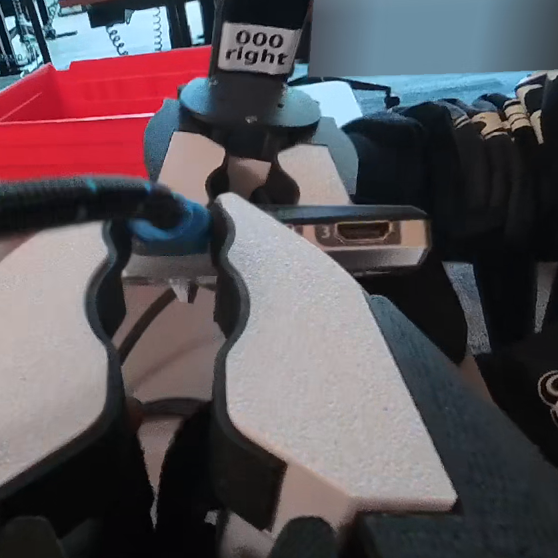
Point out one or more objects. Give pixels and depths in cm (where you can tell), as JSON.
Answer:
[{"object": "red bin", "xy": [71, 118]}, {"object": "plug", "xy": [155, 225]}, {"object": "switch", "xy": [359, 232], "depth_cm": 16.1}]

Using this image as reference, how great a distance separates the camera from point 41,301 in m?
0.086

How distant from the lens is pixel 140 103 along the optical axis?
2.121 ft

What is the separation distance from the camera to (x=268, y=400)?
0.254 ft

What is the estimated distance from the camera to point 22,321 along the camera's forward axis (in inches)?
3.21

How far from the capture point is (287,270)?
0.103 m

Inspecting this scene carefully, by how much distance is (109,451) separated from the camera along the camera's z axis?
69 mm
